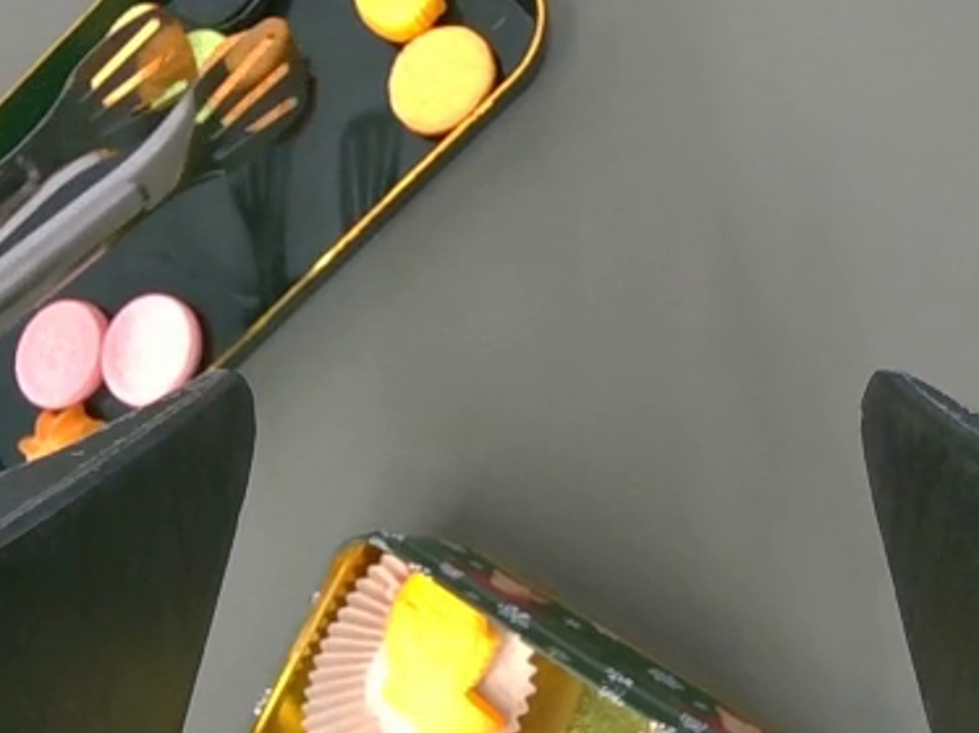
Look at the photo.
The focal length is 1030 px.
Camera-to-tray located at x=242, y=244 range? About 41.3 centimeters.
What's the sideways correction so the jaws line up with the tray located at x=242, y=244? 13.2 centimeters to the left.
